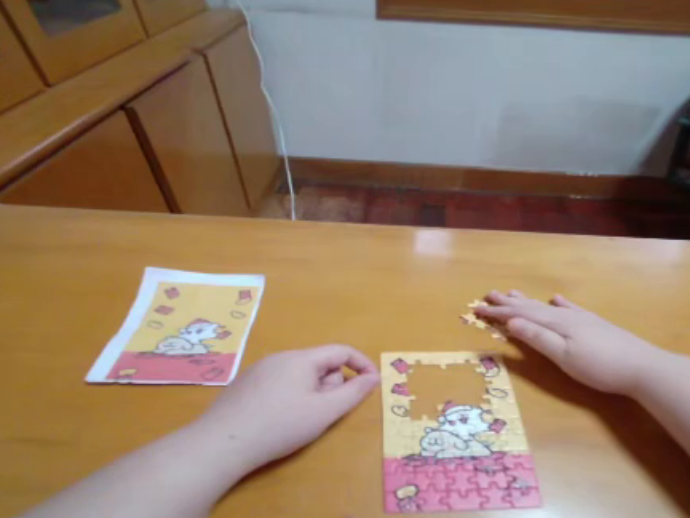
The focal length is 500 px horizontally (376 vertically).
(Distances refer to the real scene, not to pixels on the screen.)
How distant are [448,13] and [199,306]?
4.820ft

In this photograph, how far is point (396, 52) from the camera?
5.136ft

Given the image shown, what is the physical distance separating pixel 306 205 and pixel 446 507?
5.653 feet

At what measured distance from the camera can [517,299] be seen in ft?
1.466

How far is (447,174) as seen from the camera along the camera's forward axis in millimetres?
1979

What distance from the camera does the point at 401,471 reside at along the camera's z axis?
32.6cm

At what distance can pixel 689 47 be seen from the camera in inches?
58.07

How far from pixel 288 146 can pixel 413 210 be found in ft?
1.759

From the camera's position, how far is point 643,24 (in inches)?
55.95

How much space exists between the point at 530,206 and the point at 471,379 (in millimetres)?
1612

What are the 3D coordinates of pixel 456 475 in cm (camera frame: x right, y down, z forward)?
(7.5, 19.2, 32.0)

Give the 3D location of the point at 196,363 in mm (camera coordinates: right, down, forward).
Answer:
(-116, 111, 413)

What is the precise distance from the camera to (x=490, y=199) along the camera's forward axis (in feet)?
6.093

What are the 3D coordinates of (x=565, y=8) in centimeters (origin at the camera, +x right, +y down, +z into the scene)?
(63.0, -95.1, 138.8)

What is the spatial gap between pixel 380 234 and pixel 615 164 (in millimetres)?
1621

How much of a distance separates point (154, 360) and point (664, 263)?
0.512m

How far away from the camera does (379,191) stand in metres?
1.963

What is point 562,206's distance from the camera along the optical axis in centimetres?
182.8
